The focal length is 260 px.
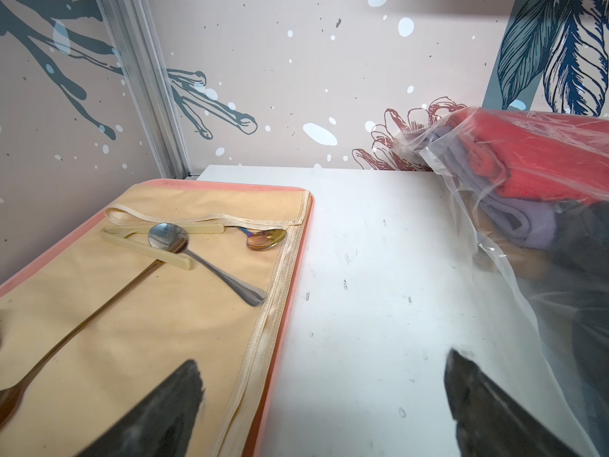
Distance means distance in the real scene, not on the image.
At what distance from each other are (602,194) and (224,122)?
1.614 feet

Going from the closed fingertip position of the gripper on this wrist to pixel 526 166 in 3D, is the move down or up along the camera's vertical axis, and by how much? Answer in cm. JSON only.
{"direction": "up", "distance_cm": 10.1}

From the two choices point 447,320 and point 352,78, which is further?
point 352,78

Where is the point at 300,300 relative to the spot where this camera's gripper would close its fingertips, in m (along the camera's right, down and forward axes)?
(-0.011, 0.015, 0.151)

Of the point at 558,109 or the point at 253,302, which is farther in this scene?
the point at 558,109

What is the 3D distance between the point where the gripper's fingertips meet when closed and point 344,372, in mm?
114

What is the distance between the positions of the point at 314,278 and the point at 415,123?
0.34 meters

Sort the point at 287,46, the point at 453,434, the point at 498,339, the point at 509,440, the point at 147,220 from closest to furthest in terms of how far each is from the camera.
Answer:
the point at 509,440, the point at 453,434, the point at 498,339, the point at 147,220, the point at 287,46

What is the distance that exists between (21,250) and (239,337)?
24.7cm

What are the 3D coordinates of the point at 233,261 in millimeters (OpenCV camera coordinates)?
(-74, 33, 282)

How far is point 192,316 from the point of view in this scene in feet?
0.76

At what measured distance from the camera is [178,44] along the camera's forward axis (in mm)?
406

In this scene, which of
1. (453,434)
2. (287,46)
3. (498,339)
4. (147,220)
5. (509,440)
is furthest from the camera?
(287,46)

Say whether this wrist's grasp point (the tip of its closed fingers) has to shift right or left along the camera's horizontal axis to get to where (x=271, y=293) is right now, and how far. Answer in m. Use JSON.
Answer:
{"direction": "left", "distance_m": 0.038}

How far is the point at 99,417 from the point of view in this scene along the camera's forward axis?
177 mm

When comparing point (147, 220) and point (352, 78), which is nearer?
point (147, 220)

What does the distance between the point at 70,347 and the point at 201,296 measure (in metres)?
0.10

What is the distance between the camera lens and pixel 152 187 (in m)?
0.39

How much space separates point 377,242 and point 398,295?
0.07 meters

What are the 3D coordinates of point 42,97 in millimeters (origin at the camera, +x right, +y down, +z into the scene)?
(-278, -131, 292)

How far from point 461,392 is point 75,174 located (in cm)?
42.5

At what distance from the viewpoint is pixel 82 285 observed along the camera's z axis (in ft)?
0.86

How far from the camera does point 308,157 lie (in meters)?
0.48

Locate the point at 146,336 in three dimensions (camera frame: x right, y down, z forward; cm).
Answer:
(-12.6, 8.1, 22.0)

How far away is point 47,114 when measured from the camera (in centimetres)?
29.8

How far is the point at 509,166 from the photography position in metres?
0.22

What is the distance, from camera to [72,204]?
0.33 meters
